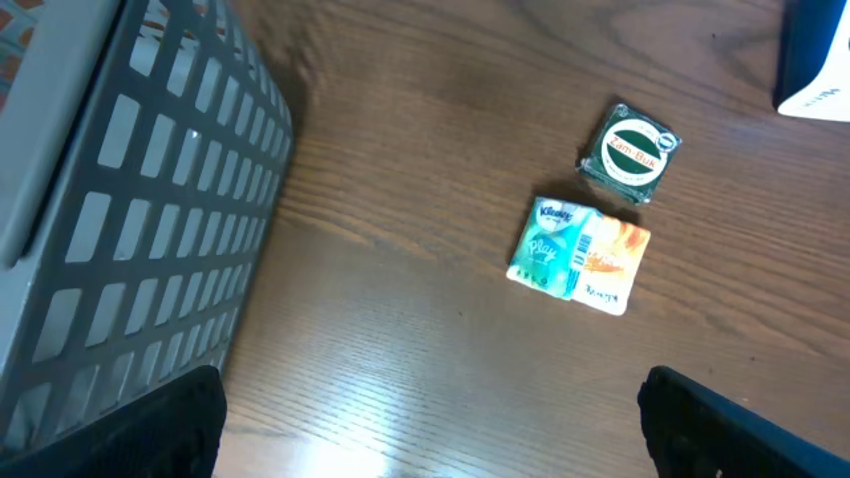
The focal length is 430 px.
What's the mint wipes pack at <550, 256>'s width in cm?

5.3

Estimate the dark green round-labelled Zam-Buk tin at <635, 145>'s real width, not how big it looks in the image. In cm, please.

6.2

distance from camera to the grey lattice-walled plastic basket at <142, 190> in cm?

18.0

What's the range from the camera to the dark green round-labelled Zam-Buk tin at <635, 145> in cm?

35.9

